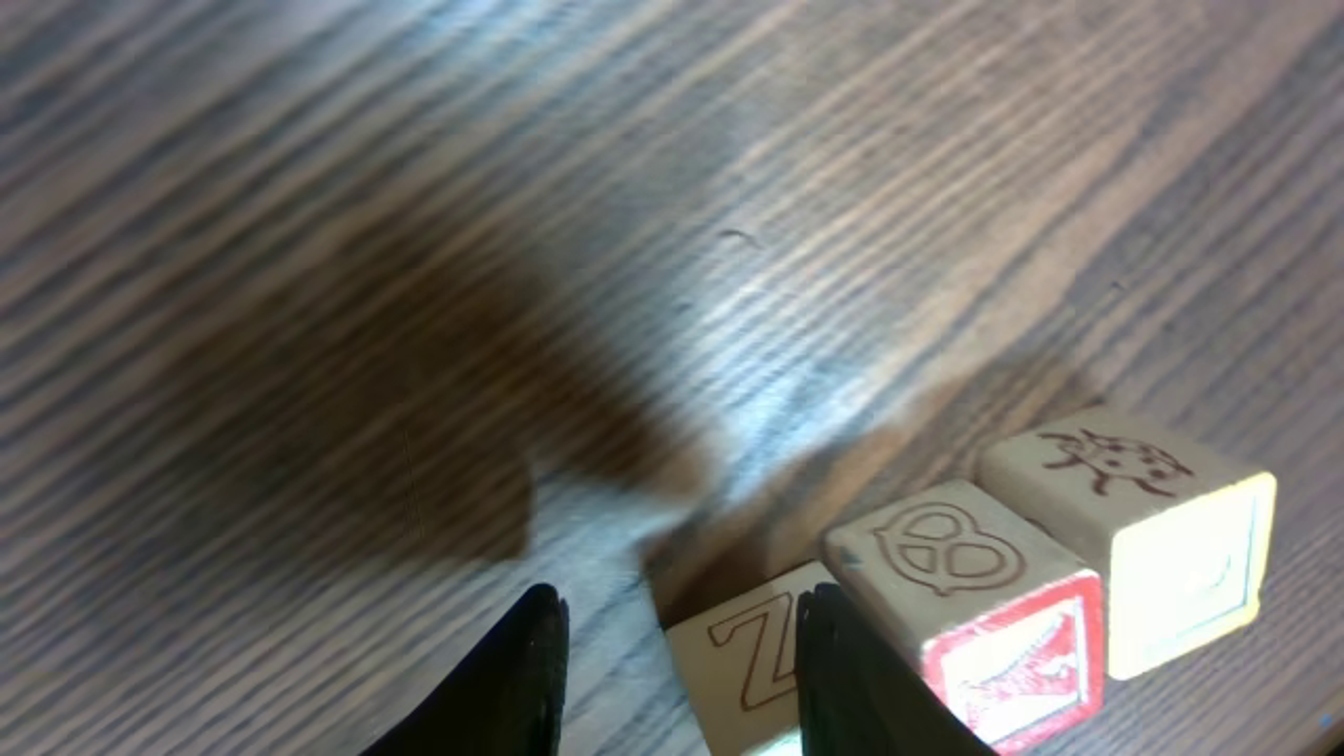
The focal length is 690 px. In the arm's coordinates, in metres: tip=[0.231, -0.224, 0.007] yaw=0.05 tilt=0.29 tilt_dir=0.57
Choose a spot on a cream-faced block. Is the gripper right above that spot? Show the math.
Cream-faced block: at (729, 643)
Where the gripper would land: (641, 551)
Offset right in the image ≈ 0.013 m
Offset up in the image ≈ -0.014 m
Image right, in the arm's axes = (cos(yaw), sin(yaw)) = (cos(0.05), sin(0.05)) = (0.999, 0.050)
Image up, in the arm's axes = (-sin(yaw), cos(yaw)) = (-0.050, 0.999)
Move = offset right · image right + offset up · image up = 0.013 · (0.999, 0.050) + (-0.014) · (-0.050, 0.999) = (0.014, -0.013) m
Goal = tip + move = (0.231, -0.224) + (0.014, -0.013) = (0.245, -0.237) m
Distance to move = √(0.014² + (-0.013)²) = 0.019 m
Lined up (within 0.02 m)? 0.019 < 0.02, so yes
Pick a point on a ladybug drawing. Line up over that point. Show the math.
Ladybug drawing: at (1130, 460)
Where the gripper would land: (641, 551)
Offset right in the image ≈ 0.078 m
Offset up in the image ≈ 0.015 m
Image right, in the arm's axes = (cos(yaw), sin(yaw)) = (cos(0.05), sin(0.05)) = (0.999, 0.050)
Image up, in the arm's axes = (-sin(yaw), cos(yaw)) = (-0.050, 0.999)
Move = offset right · image right + offset up · image up = 0.078 · (0.999, 0.050) + 0.015 · (-0.050, 0.999) = (0.077, 0.019) m
Goal = tip + move = (0.231, -0.224) + (0.077, 0.019) = (0.308, -0.205) m
Distance to move = √(0.077² + 0.019²) = 0.079 m
Lined up before moving (within 0.02 m)? 0.079 ≥ 0.02, so no
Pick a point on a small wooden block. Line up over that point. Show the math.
Small wooden block: at (1160, 507)
Where the gripper would land: (641, 551)
Offset right in the image ≈ 0.073 m
Offset up in the image ≈ 0.013 m
Image right, in the arm's axes = (cos(yaw), sin(yaw)) = (cos(0.05), sin(0.05)) = (0.999, 0.050)
Image up, in the arm's axes = (-sin(yaw), cos(yaw)) = (-0.050, 0.999)
Move = offset right · image right + offset up · image up = 0.073 · (0.999, 0.050) + 0.013 · (-0.050, 0.999) = (0.072, 0.017) m
Goal = tip + move = (0.231, -0.224) + (0.072, 0.017) = (0.303, -0.207) m
Distance to move = √(0.072² + 0.017²) = 0.074 m
Lined up before moving (within 0.02 m)? 0.074 ≥ 0.02, so no
